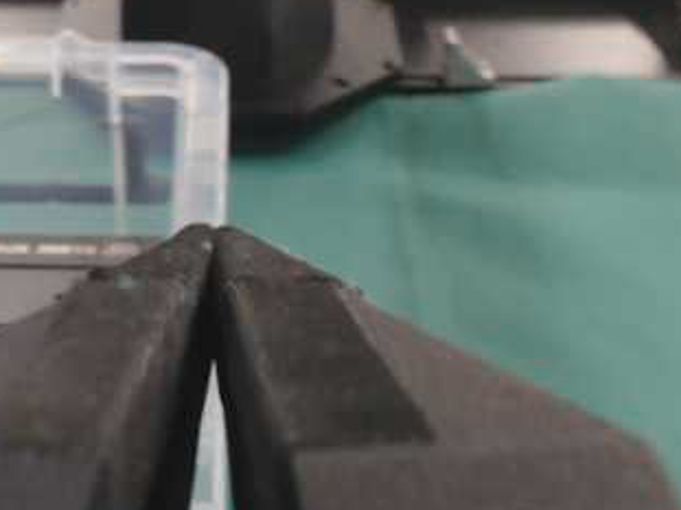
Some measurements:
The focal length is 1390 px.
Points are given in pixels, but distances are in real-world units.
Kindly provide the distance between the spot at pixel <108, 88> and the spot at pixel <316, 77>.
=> about 331mm
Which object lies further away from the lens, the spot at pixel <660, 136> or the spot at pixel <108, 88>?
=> the spot at pixel <660, 136>
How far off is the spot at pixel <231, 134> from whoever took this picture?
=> about 828mm
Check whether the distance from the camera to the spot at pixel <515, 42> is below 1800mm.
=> yes
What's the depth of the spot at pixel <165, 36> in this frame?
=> about 831mm
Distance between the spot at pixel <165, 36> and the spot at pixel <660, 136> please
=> about 300mm
